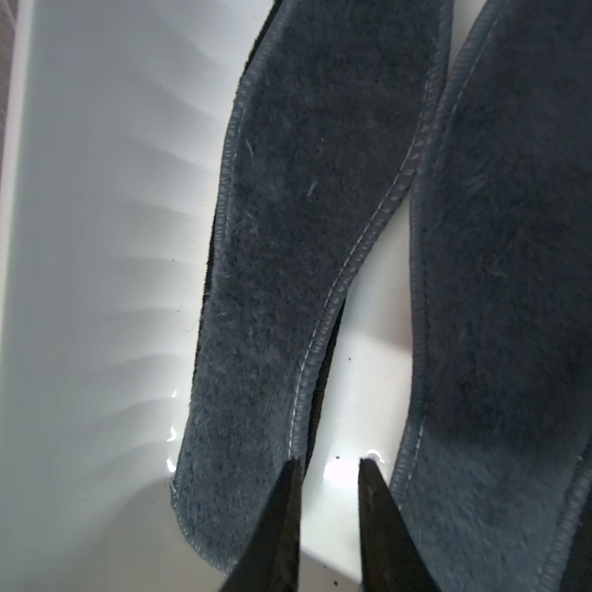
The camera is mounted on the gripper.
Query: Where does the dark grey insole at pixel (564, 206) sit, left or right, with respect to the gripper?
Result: Should be right.
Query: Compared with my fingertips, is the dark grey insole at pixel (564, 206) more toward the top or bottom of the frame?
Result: The dark grey insole at pixel (564, 206) is nearer the top of the frame than the fingertips.
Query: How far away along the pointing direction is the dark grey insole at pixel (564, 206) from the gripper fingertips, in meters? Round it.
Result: Still 0.05 meters.
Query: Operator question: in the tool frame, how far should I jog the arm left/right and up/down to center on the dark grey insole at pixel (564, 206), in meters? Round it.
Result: Move 0.08 meters right and 0.06 meters up.
